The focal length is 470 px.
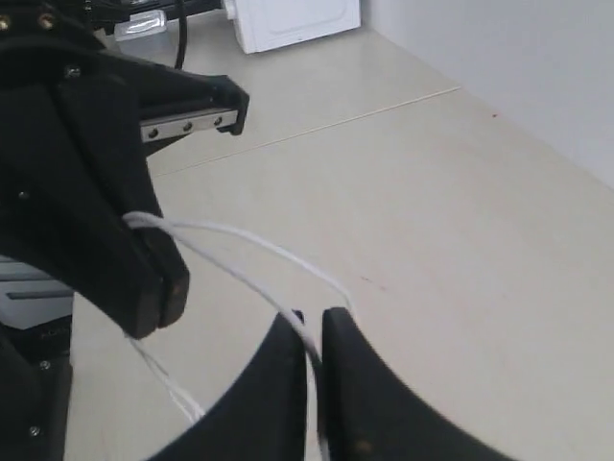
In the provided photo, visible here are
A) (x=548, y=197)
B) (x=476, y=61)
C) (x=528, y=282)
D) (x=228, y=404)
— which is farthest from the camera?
(x=476, y=61)

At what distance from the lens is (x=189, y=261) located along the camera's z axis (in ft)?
2.034

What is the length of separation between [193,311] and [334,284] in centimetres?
16.8

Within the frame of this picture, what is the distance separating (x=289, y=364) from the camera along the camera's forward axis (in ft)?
0.305

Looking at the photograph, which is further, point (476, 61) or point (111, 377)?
point (476, 61)

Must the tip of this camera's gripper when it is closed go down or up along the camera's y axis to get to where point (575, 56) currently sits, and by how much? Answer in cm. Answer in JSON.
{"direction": "up", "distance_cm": 23.1}

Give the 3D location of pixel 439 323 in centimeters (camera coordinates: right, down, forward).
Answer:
(14.3, 11.9, 50.7)

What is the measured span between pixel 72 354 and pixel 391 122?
0.585 m

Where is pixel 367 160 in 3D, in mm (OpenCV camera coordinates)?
(97, -80, 738)

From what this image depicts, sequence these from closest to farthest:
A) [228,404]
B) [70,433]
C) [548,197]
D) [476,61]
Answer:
[228,404] < [70,433] < [548,197] < [476,61]

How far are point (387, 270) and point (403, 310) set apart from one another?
0.199ft

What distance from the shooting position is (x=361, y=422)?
0.075 meters

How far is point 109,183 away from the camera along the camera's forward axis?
0.476ft

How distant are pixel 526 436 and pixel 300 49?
2.991ft

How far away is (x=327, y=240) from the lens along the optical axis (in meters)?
0.619

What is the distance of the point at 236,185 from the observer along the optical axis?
2.404ft

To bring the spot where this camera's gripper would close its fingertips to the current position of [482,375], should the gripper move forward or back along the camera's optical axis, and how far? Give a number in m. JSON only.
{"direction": "forward", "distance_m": 0.341}

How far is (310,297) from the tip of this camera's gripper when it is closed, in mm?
439

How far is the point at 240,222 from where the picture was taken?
0.669m

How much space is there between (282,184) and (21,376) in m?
0.413

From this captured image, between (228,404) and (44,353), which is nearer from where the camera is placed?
(228,404)

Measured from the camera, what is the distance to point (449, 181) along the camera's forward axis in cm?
67.9

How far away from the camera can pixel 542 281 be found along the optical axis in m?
0.532

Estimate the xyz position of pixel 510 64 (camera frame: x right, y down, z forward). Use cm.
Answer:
(31.2, -22.3, 72.5)

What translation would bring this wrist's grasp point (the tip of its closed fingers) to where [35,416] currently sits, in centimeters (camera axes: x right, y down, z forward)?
(-24.4, 15.0, 30.8)

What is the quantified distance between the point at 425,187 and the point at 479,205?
7.7 centimetres

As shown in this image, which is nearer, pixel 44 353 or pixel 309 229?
pixel 44 353
